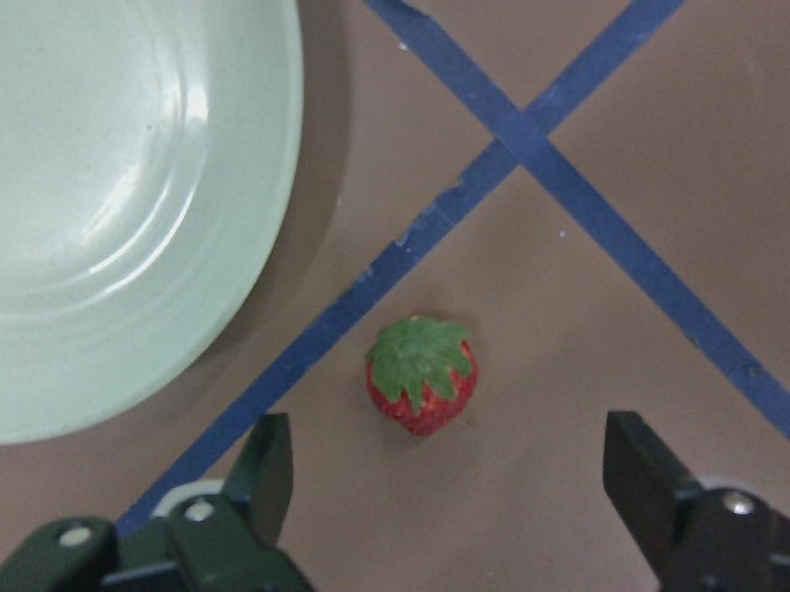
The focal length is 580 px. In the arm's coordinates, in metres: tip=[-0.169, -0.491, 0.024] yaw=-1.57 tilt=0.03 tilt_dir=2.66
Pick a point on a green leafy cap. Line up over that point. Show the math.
Green leafy cap: at (417, 350)
Going straight down, the gripper lands at: (446, 433)
Gap right in the image ≈ -0.007 m
Gap up in the image ≈ 0.025 m
Image right, in the arm's axes = (cos(yaw), sin(yaw)) = (cos(-1.57), sin(-1.57)) = (0.001, -1.000)
Image up, in the arm's axes = (-sin(yaw), cos(yaw)) = (1.000, 0.001)
Move = gap right · image right + gap up · image up = -0.007 · (0.001, -1.000) + 0.025 · (1.000, 0.001) = (0.025, 0.007) m
New position = tip + move = (-0.169, -0.491) + (0.025, 0.007) = (-0.144, -0.484) m
Length of the move = √(0.025² + 0.007²) = 0.026 m
Lined up to begin with (within 0.02 m)? 0.026 ≥ 0.02, so no
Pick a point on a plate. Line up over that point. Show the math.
Plate: at (152, 111)
Going straight down, the gripper lands at: (446, 433)
Gap right in the image ≈ -0.079 m
Gap up in the image ≈ 0.088 m
Image right, in the arm's axes = (cos(yaw), sin(yaw)) = (cos(-1.57), sin(-1.57)) = (0.001, -1.000)
Image up, in the arm's axes = (-sin(yaw), cos(yaw)) = (1.000, 0.001)
Move = gap right · image right + gap up · image up = -0.079 · (0.001, -1.000) + 0.088 · (1.000, 0.001) = (0.088, 0.079) m
New position = tip + move = (-0.169, -0.491) + (0.088, 0.079) = (-0.081, -0.412) m
Length of the move = √(0.088² + 0.079²) = 0.118 m
Lined up to begin with (within 0.02 m)? 0.118 ≥ 0.02, so no
